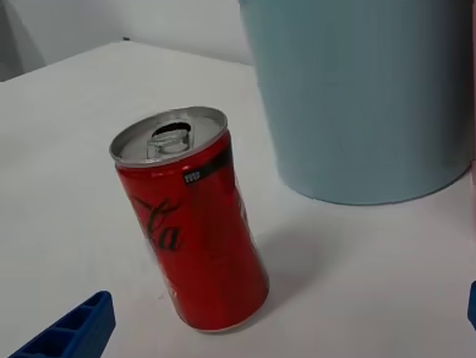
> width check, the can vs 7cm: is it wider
No
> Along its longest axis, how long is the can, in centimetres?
10.9cm
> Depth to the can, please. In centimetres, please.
19.4cm
